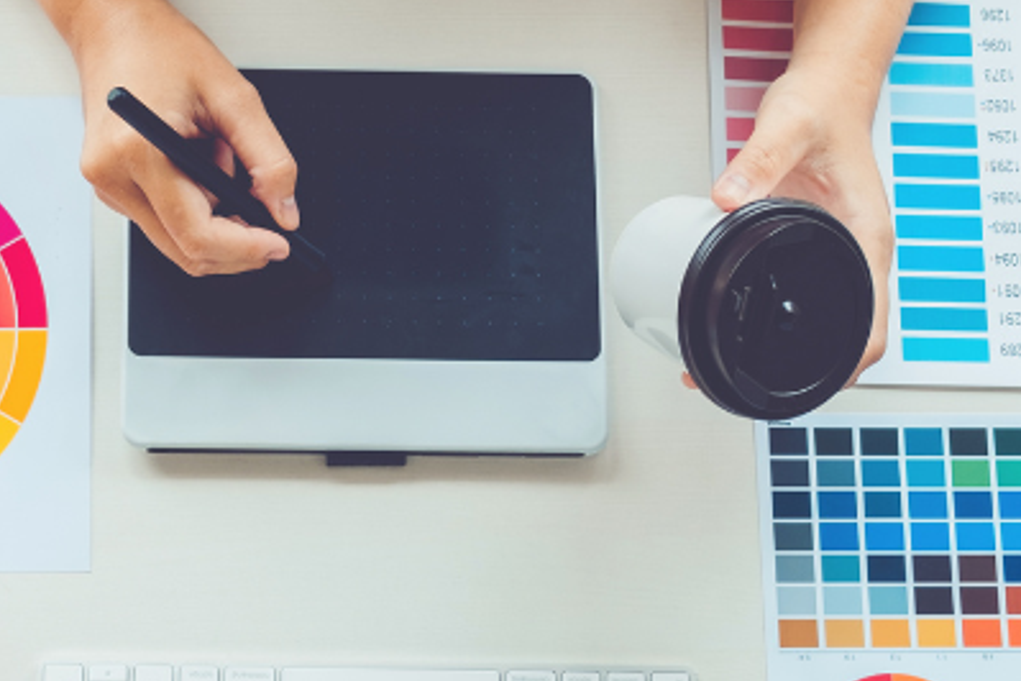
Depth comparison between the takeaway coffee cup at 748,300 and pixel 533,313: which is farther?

pixel 533,313

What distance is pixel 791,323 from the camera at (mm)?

599

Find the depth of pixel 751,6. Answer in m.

0.763

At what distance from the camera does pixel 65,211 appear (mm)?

733

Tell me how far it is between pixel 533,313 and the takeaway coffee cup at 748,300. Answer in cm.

13.9

